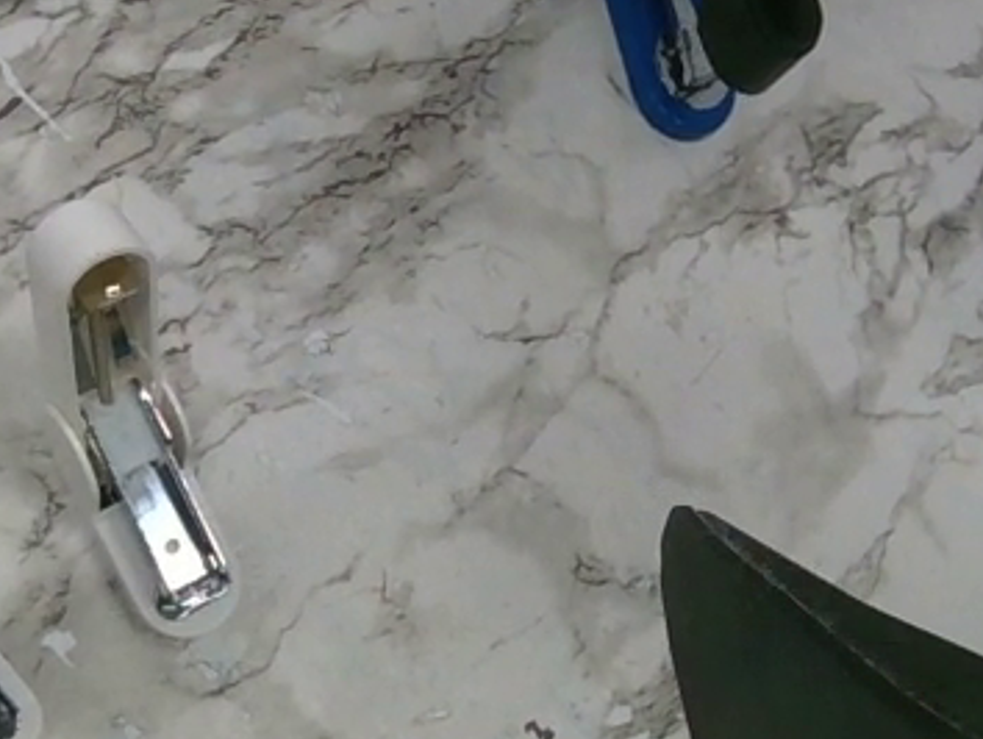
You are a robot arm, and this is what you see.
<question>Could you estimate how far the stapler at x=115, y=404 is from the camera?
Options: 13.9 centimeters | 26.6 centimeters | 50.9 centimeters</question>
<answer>26.6 centimeters</answer>
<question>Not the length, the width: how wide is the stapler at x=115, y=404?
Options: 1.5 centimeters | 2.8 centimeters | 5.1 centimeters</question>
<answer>2.8 centimeters</answer>
